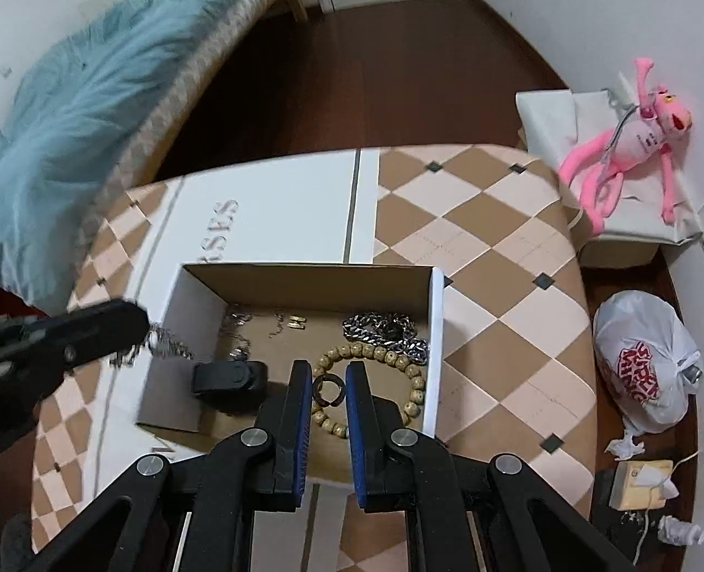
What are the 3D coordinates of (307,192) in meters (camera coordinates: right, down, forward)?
(-0.043, -0.091, 0.322)

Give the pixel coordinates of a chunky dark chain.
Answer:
(382, 328)

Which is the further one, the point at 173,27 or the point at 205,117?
the point at 205,117

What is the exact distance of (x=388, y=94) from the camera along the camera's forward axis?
1082 millimetres

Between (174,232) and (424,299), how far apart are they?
28.3 cm

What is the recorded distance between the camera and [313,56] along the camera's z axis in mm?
1350

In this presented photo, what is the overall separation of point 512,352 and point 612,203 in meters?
0.532

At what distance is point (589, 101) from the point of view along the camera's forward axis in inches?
23.31

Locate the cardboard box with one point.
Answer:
[434,345]

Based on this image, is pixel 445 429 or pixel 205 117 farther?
pixel 205 117

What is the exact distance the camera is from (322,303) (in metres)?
0.247

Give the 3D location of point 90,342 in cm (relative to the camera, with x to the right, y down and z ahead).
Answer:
(-9.2, 2.0, 9.2)

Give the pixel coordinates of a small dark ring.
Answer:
(328, 391)

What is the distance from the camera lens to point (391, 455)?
77 millimetres

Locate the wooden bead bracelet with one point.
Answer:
[375, 379]

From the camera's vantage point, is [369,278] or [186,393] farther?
[186,393]

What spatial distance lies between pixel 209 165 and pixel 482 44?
1295mm

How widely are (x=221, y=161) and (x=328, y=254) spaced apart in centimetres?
100.2

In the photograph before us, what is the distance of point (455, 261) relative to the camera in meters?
0.258

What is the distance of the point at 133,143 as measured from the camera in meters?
0.495

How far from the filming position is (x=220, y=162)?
108.7 centimetres
